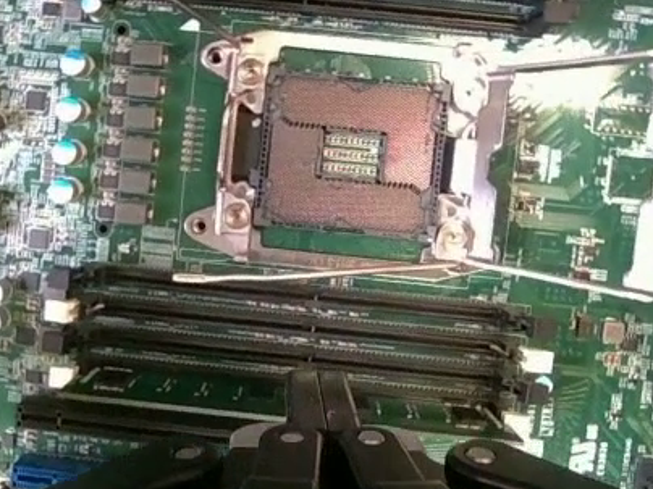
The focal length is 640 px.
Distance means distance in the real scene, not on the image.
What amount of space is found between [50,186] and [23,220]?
2.0cm

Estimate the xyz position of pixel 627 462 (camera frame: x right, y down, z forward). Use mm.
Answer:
(99, 72, 222)

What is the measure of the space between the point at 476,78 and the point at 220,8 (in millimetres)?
85

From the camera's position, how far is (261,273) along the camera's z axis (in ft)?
0.688

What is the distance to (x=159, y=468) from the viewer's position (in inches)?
3.81

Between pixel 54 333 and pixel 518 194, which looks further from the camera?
pixel 518 194

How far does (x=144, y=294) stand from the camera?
209mm

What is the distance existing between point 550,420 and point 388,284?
2.76 inches

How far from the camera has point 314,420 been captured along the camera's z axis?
12.4cm

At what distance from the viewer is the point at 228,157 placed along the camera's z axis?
8.08 inches

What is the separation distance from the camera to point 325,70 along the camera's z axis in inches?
8.09

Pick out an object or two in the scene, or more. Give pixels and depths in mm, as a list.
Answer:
- processor socket (343, 157): 207 mm
- ram (240, 386): 210 mm

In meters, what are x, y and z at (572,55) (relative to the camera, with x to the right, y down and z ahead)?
(0.079, -0.061, 0.209)

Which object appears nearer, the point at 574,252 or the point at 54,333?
the point at 54,333

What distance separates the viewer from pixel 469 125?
0.675ft

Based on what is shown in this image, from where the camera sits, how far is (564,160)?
0.212 metres

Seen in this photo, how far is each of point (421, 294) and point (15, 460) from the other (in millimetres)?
149
